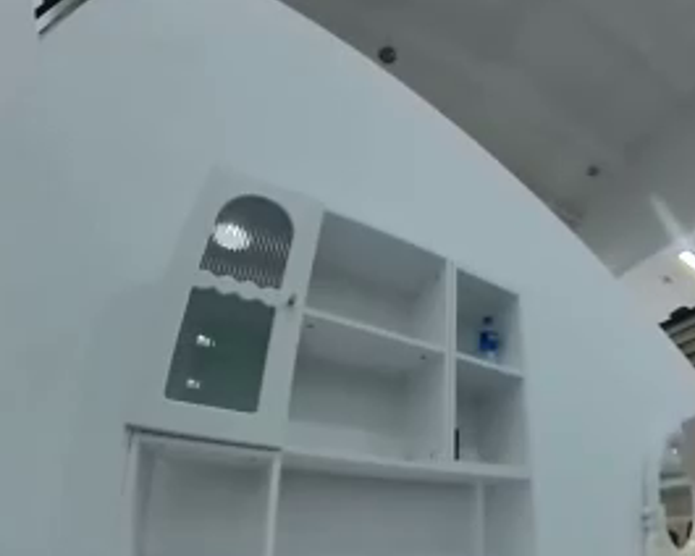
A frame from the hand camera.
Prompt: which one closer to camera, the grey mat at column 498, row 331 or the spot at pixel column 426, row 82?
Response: No grey mat in this image

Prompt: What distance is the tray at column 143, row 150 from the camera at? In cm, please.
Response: Tray not found

Prompt: From the camera's point of view, which is nearer: the spot at pixel column 654, row 242 or the shelf at column 350, row 423?
Response: shelf at column 350, row 423

